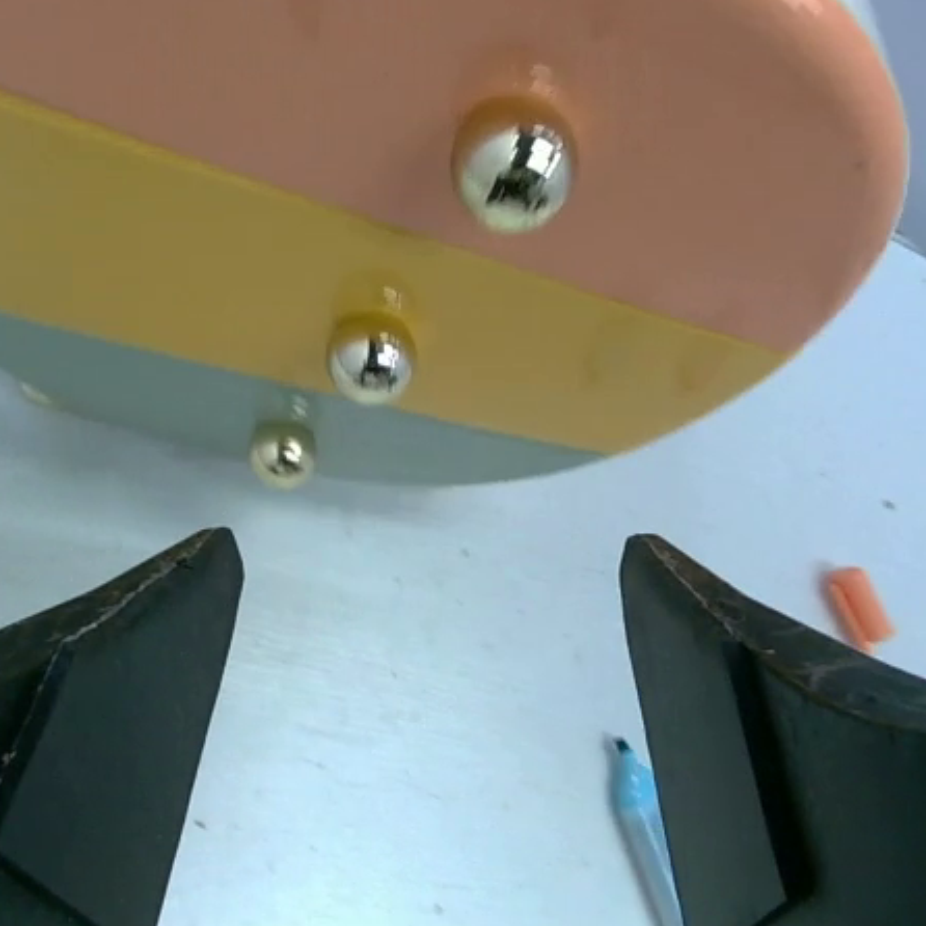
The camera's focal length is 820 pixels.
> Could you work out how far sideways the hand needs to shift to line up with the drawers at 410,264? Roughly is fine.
left by 5 millimetres
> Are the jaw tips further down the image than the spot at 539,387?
yes
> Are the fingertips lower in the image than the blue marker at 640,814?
no
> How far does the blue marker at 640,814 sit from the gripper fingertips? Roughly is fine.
246 millimetres
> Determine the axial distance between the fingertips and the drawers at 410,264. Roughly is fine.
65 millimetres
